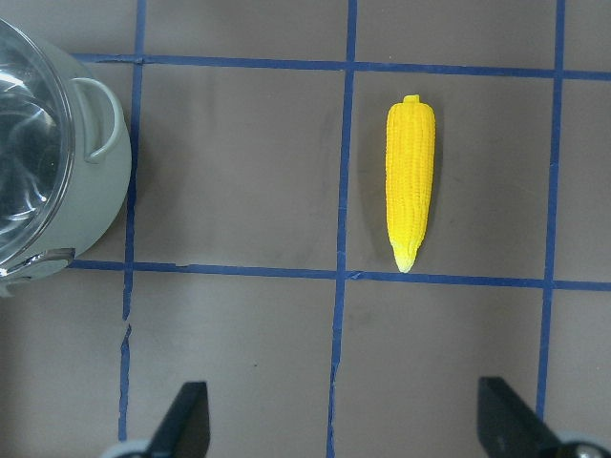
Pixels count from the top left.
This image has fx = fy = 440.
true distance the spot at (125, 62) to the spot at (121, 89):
0.03 metres.
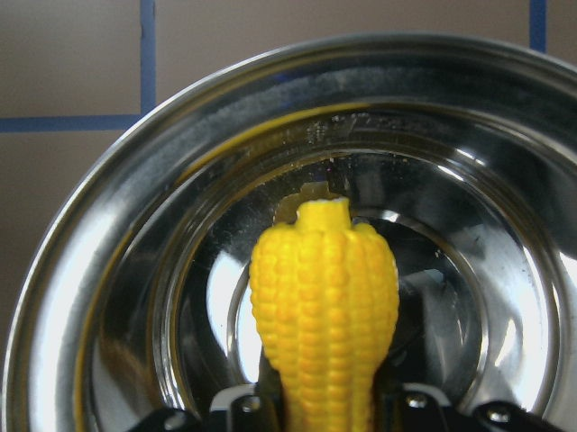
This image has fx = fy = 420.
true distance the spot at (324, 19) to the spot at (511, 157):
0.15 metres.
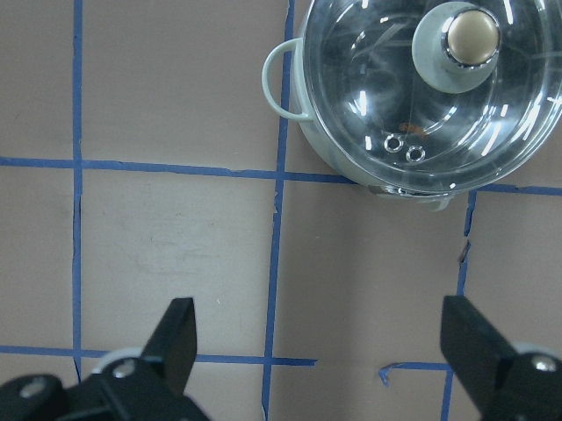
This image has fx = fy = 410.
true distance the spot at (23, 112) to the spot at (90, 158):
0.09 metres.
